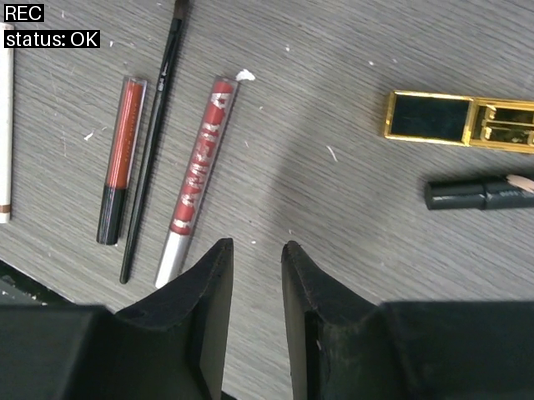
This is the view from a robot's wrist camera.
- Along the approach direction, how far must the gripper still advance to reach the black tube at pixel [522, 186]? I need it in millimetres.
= 34
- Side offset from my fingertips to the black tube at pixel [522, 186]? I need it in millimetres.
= right: 128
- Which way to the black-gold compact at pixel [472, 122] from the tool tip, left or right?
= right
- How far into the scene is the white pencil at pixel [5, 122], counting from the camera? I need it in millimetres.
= 229
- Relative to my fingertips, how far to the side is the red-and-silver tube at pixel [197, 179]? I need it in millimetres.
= left: 34
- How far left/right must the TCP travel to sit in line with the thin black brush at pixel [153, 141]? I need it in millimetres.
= left: 61
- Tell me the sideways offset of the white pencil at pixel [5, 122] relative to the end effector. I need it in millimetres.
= left: 162
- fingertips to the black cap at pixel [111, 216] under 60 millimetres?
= No.
